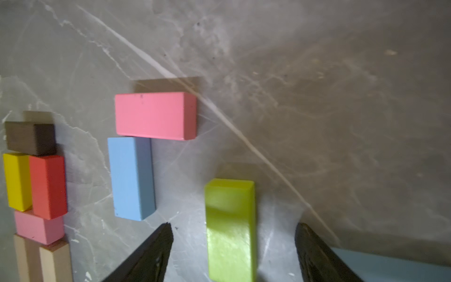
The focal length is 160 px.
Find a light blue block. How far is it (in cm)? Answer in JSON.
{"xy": [130, 151], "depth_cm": 11.9}
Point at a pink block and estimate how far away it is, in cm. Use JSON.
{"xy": [151, 115], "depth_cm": 10.8}
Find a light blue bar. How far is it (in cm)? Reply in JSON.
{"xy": [376, 268], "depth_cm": 8.8}
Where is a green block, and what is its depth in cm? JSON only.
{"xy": [229, 195], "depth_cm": 9.5}
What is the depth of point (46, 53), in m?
0.162
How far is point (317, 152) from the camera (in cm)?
9.2
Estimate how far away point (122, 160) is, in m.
0.123
